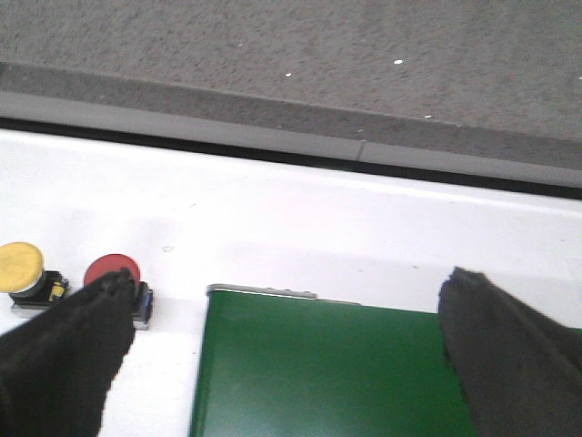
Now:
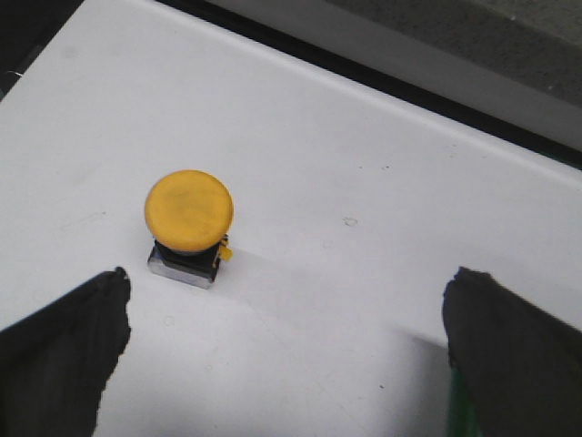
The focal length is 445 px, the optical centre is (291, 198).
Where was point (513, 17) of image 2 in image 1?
[230, 91]
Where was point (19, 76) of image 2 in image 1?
out of view
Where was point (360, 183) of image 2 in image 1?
[174, 220]
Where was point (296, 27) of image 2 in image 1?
[113, 123]
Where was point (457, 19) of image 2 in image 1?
[200, 99]
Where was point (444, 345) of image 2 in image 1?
hidden
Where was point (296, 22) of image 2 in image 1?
[110, 120]
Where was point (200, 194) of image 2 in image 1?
[18, 255]
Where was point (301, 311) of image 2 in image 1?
hidden
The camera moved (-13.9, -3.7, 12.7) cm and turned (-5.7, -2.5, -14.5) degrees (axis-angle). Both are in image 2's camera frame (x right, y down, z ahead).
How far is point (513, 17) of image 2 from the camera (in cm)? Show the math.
In image 1: (230, 91)
Lens distortion: small
Without the rotation = (230, 91) rotated by (5.7, 2.5, 14.5) degrees = (283, 34)
Parallax in x = 283 − 513 = -230 px
Pixels from centre = 283 − 291 = -8 px
Depth = (focal length × move right − pixels from centre × move ahead) ÷ parallax = (445 × (-13.9) − (-8) × 12.7) ÷ (-230) = (-6185.5 − (-101.6)) ÷ (-230) = -6083.9 ÷ (-230) = 26.5 cm
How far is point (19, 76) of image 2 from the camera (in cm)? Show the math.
In image 1: out of view, so can't triangulate
Depth by eye ≈ 29.1 cm
